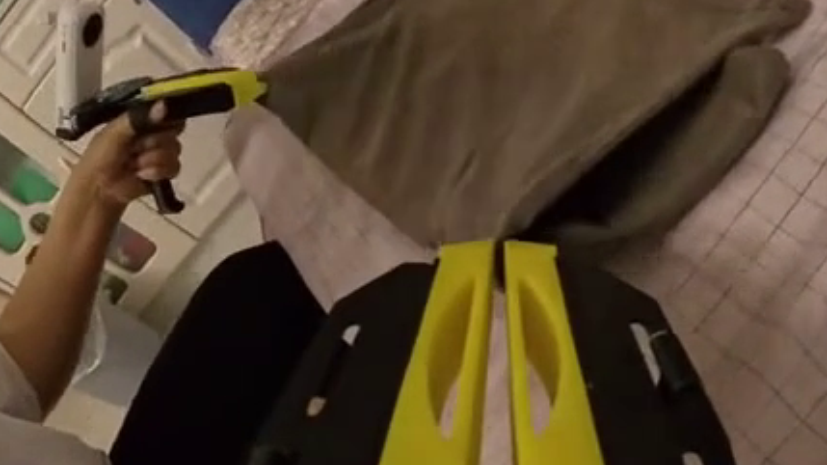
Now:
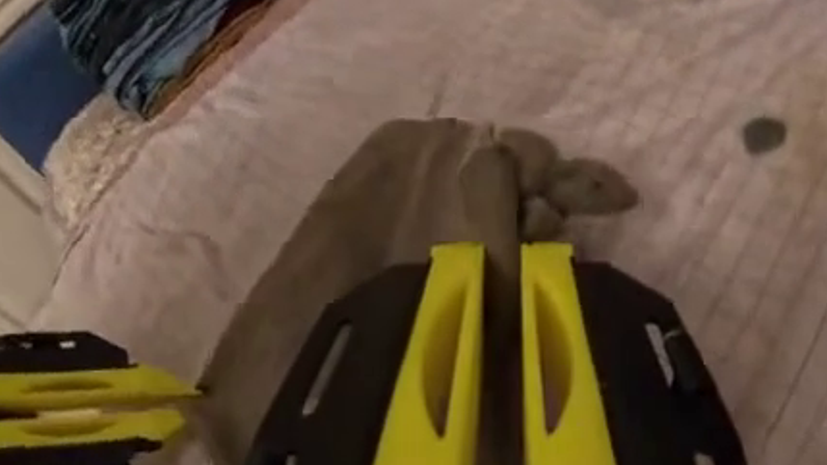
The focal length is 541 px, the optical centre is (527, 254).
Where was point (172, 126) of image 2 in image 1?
out of view
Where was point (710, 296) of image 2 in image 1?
out of view
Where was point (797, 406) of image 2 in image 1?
out of view
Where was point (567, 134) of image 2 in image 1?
out of view
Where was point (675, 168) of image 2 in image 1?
out of view
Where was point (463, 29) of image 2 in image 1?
out of view
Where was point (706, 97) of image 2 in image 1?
out of view
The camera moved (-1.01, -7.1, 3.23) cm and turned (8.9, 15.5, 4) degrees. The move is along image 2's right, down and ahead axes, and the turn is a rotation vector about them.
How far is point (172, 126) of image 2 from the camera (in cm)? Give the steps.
Match in image 1: out of view, so can't triangulate
Depth: about 55.0 cm
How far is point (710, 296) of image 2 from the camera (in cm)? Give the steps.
Match in image 1: out of view, so can't triangulate
Depth: about 24.2 cm
